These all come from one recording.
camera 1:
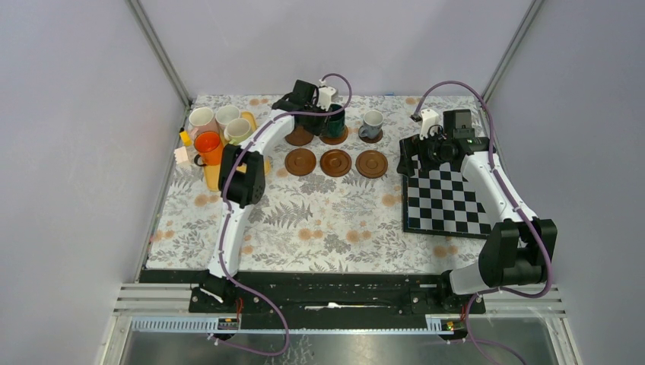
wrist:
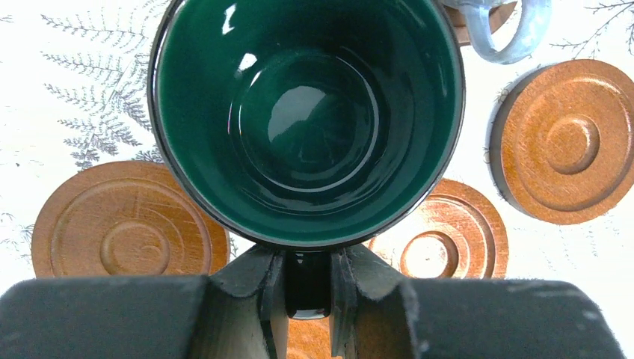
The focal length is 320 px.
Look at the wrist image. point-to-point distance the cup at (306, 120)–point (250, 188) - 36 mm
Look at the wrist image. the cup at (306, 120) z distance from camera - 134 mm
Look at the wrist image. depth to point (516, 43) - 139 mm
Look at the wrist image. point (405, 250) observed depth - 215 mm
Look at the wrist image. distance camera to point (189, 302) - 32 mm
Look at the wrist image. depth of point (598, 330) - 31 mm
